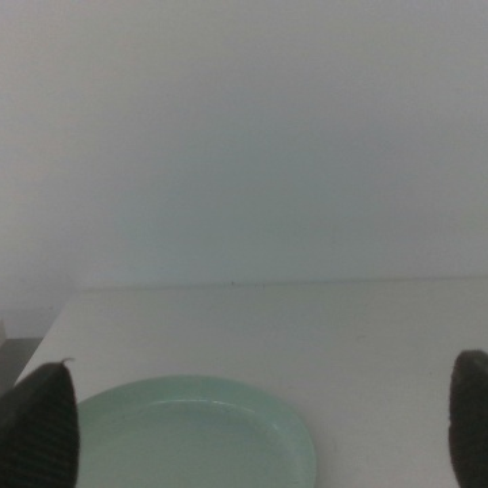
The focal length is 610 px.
Input: What's the sideways correction so the jaws line up with the mint green bowl near (197, 437)?
Output: Left 3.6 cm.
Input: Based on the wrist camera, what up or down move of the end effector aligns it with the mint green bowl near (197, 437)?
Output: Down 20.7 cm.
